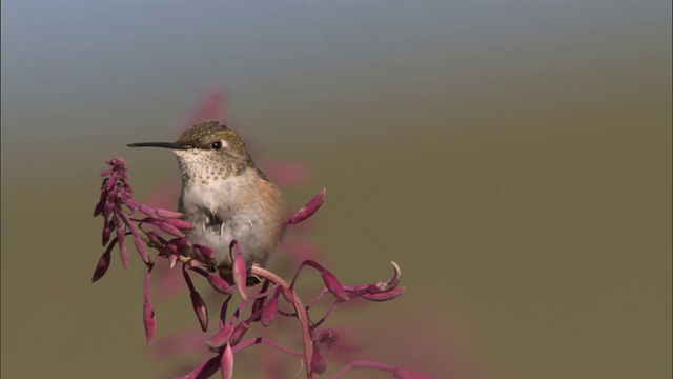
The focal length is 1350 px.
width of the hummingbird in scene ... 1 inch
